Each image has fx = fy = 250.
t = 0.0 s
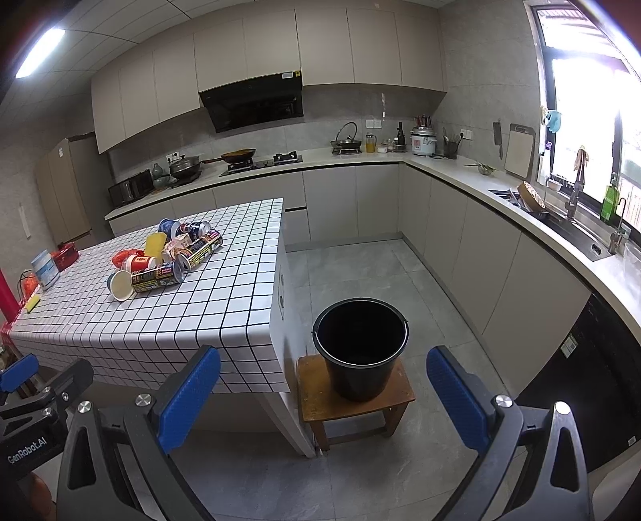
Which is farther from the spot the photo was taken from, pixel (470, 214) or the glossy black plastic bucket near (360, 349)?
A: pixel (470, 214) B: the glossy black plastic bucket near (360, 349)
A

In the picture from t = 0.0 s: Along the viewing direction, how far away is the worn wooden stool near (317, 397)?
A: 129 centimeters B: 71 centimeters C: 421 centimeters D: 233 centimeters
B

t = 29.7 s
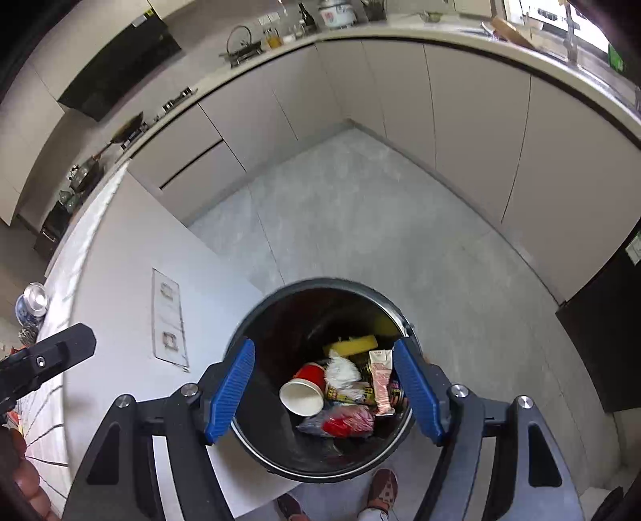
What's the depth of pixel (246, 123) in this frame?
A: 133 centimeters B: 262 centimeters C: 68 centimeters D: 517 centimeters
A

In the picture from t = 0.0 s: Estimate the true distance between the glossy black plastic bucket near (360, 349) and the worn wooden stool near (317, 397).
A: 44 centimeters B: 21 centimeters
B

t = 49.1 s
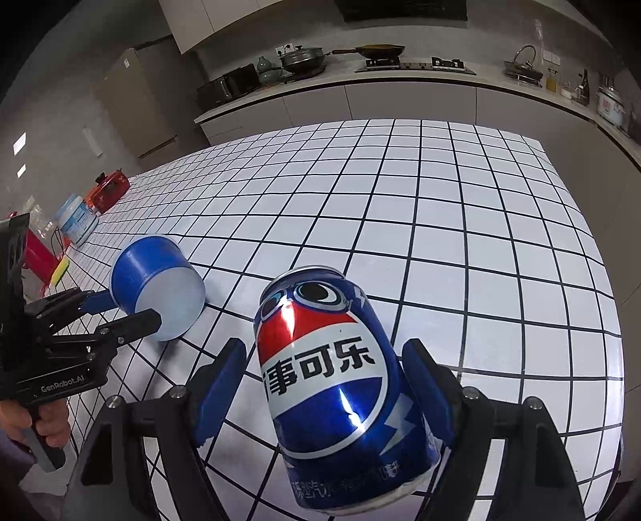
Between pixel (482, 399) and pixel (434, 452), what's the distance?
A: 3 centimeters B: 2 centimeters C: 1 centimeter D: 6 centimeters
A

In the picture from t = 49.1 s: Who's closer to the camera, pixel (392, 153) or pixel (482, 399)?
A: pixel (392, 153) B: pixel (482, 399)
B

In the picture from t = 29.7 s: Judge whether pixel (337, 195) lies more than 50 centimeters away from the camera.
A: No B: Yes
B

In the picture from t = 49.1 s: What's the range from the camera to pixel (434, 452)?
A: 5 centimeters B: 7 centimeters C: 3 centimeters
B

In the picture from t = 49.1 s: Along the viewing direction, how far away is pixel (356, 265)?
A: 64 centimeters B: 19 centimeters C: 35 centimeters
B

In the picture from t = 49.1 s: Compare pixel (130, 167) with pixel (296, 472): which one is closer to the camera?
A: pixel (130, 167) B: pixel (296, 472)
B

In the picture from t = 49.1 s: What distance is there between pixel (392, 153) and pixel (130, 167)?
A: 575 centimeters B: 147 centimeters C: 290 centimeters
C

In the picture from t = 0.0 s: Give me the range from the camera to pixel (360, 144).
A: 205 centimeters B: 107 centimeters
A

